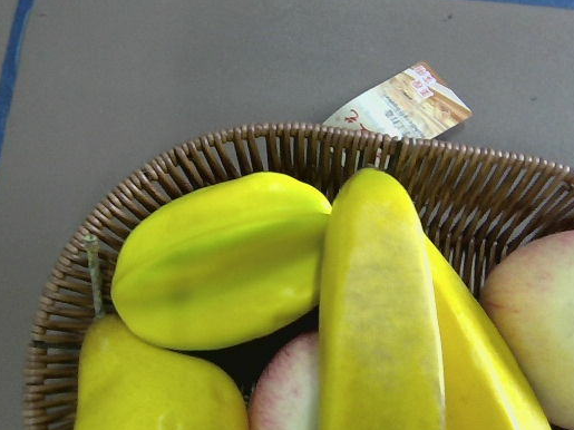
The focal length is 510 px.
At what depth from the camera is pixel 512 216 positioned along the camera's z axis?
0.843 feet

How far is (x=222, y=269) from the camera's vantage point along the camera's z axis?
0.676ft

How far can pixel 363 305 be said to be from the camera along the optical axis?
0.554 feet

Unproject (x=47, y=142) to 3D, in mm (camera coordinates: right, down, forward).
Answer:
(-136, -41, 285)

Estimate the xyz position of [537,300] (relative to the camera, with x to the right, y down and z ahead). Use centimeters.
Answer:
(9.5, 3.2, 20.0)

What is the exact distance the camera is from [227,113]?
28.8cm

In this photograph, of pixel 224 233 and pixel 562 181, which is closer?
pixel 224 233

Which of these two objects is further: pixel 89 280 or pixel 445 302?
pixel 89 280

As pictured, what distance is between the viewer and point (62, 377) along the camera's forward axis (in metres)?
0.235

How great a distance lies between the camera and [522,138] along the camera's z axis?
28.6 cm

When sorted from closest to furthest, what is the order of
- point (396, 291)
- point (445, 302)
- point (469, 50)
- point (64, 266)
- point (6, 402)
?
point (396, 291)
point (445, 302)
point (64, 266)
point (6, 402)
point (469, 50)

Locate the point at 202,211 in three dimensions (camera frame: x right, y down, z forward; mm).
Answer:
(-36, -2, 217)

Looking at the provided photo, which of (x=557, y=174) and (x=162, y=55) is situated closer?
(x=557, y=174)

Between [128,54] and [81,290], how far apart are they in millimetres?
139

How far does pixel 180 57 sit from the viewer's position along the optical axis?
11.50 inches

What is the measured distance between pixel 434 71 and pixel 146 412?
228 millimetres

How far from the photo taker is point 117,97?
28.9 cm

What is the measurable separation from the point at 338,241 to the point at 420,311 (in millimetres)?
37

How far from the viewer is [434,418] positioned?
156 millimetres

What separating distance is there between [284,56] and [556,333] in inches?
7.65

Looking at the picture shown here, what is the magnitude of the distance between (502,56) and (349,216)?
17.0 cm

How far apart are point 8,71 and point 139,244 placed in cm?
15.5

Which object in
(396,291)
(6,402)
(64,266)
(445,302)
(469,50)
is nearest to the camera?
(396,291)
